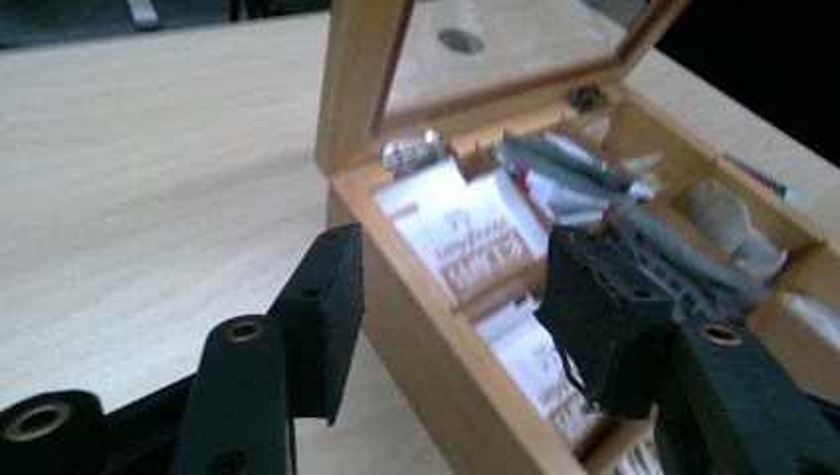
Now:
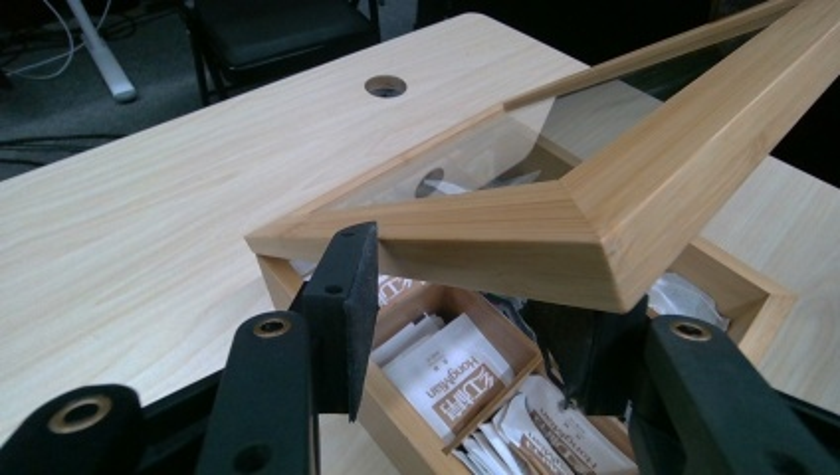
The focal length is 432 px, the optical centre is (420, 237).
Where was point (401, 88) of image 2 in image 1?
[477, 45]
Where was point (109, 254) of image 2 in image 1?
[125, 160]
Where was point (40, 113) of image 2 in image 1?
[53, 24]
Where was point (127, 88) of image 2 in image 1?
[151, 15]
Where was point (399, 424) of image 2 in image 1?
[523, 438]
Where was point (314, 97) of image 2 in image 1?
hidden
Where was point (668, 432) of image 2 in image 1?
on the gripper
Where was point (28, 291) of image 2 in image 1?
[17, 185]
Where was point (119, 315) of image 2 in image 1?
[128, 234]
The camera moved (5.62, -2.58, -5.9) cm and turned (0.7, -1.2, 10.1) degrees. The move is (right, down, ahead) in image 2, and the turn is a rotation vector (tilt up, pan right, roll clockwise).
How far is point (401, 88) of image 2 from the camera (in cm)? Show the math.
Match in image 1: (477, 45)
Lens distortion: small
With the camera's turn undone = (477, 45) rotated by (-0.7, 1.2, -10.1) degrees = (452, 43)
Shift in x = 452 - 401 = 51 px
Pixels from centre = 452 - 420 = 32 px
Depth = (focal length * move right - pixels from centre * move ahead) / shift = (432 * 5.62 - 32 * (-5.9)) / 51 = (2427.84 - (-188.8)) / 51 = 2616.64 / 51 = 51.3 cm
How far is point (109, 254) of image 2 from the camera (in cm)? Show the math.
Match in image 1: (125, 160)
Lens distortion: small
With the camera's turn undone = (125, 160) rotated by (-0.7, 1.2, -10.1) degrees = (130, 218)
Shift in y = 218 - 254 = -36 px
Pixels from centre = 218 - 237 = -19 px
Depth = (focal length * move down - pixels from centre * move ahead) / shift = (432 * (-2.58) - (-19) * (-5.9)) / (-36) = (-1114.56 - 112.1) / (-36) = -1226.66 / (-36) = 34.1 cm
